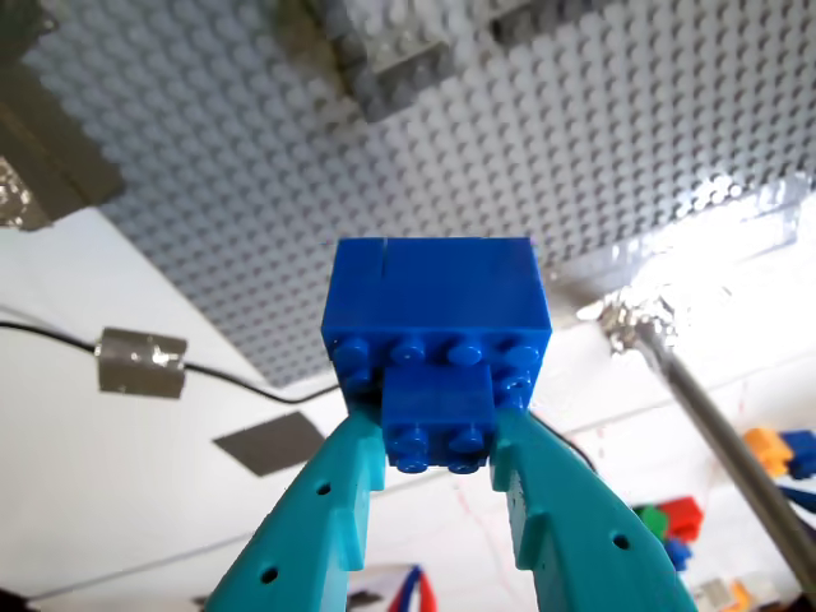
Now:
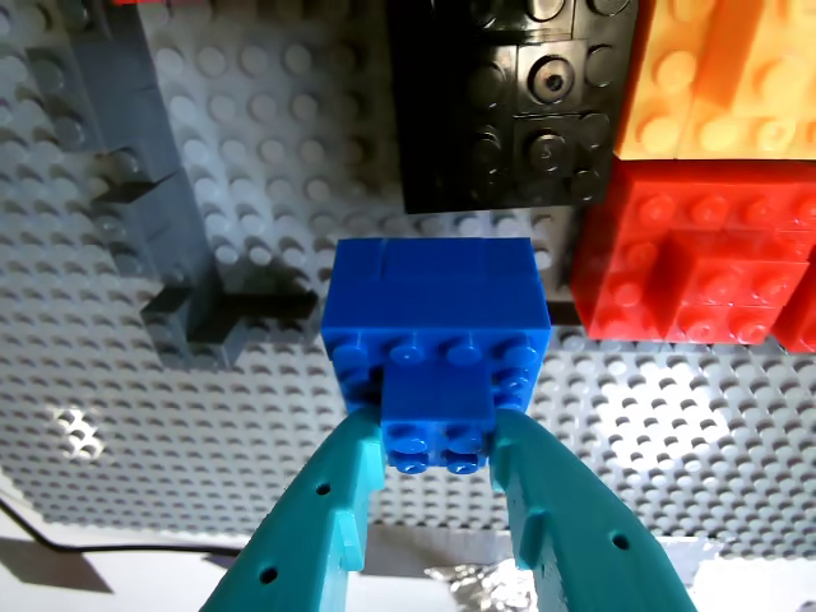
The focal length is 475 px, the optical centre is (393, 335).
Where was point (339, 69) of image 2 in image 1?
out of view
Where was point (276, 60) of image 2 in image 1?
out of view
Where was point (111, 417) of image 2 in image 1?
[307, 249]
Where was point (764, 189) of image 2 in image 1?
out of view
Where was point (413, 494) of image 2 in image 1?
[550, 228]
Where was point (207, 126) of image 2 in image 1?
out of view
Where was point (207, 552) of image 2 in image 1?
hidden
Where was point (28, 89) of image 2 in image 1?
out of view
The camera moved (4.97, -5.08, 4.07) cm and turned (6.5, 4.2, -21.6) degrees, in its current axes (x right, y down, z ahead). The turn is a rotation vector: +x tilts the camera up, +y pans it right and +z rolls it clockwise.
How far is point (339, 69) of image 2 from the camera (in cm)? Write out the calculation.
Match in image 1: out of view, so can't triangulate
Estimated depth: about 8.1 cm
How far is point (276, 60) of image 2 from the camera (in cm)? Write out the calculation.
Match in image 1: out of view, so can't triangulate
Estimated depth: about 8.2 cm
